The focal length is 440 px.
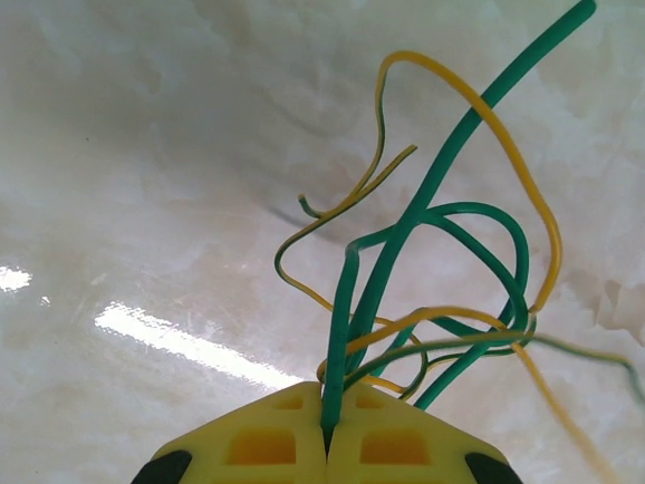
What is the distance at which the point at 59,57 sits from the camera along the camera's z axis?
12.0 centimetres

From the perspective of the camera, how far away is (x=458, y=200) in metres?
0.160

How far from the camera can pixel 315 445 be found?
0.066m

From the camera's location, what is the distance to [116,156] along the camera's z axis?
0.428ft

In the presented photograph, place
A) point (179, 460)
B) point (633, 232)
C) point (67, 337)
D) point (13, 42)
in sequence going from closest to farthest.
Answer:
1. point (179, 460)
2. point (13, 42)
3. point (67, 337)
4. point (633, 232)

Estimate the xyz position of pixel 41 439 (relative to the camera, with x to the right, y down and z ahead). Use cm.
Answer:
(-9.7, 6.8, 15.0)

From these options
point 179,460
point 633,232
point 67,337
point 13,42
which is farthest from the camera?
point 633,232

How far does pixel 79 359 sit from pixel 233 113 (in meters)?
0.096

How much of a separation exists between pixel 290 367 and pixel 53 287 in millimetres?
84

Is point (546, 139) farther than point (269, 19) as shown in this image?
Yes

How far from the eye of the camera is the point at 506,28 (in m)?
0.146

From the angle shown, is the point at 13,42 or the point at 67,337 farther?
the point at 67,337

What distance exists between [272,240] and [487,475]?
103 millimetres

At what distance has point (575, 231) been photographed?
0.176m

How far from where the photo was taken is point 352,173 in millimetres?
148

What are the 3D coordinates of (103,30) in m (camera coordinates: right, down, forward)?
(-0.061, -0.059, 0.121)

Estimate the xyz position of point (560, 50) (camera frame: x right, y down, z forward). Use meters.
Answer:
(0.084, -0.067, 0.153)

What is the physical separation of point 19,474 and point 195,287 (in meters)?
0.092

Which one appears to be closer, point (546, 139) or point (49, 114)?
point (49, 114)

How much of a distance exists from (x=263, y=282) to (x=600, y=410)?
17.9cm

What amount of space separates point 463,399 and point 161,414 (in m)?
0.123

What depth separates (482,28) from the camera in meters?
0.144

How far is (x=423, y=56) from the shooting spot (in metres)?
0.142
